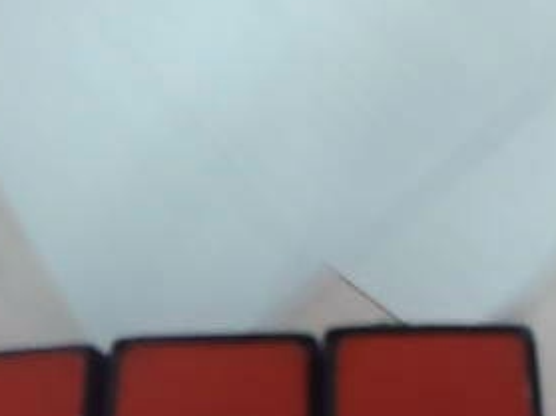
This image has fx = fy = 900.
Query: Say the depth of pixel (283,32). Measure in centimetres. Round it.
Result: 26 centimetres or so.
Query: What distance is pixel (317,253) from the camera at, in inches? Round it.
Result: It's roughly 9 inches from the lens.
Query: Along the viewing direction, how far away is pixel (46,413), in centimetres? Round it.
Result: Estimated at 8 centimetres.
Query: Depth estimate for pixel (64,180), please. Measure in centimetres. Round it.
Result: Roughly 26 centimetres from the viewpoint.
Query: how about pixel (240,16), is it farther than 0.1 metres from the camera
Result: Yep
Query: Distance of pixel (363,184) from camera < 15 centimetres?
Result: Nope
